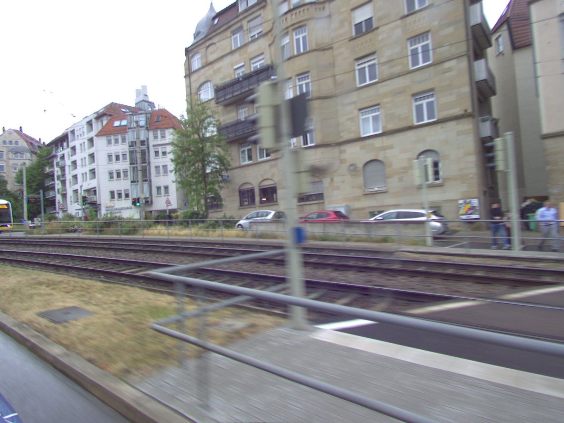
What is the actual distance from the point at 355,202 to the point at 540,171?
57.7 feet

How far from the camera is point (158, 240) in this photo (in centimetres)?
1750

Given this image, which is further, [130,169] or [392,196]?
[130,169]

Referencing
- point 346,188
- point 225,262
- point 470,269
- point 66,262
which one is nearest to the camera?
point 470,269

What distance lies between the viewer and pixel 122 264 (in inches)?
439

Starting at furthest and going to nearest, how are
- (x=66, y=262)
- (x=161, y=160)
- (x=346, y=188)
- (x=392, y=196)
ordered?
(x=161, y=160) > (x=346, y=188) > (x=392, y=196) > (x=66, y=262)

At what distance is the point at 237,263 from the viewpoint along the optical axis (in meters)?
10.6

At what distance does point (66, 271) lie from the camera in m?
9.97

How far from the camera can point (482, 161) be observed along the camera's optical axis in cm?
2145

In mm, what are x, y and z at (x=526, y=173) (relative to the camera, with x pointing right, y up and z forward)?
(20461, 3089, 30864)

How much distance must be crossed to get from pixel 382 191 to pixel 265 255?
12.7m

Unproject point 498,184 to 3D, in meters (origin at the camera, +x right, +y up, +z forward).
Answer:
(15.42, 1.84, 26.15)

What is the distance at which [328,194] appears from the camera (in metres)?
25.3

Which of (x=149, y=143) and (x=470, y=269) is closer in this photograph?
(x=470, y=269)

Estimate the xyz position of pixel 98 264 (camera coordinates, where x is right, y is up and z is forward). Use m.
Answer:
(-6.15, -1.74, 11.43)

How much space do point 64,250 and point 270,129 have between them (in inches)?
614

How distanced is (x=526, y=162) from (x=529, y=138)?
1.92 m

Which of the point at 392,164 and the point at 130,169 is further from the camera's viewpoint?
the point at 130,169

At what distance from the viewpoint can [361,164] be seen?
78.1 feet

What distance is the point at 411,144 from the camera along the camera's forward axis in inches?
860

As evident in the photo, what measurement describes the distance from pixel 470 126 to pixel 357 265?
48.9ft

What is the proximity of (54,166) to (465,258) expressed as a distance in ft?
278

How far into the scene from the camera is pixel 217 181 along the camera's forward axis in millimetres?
30013
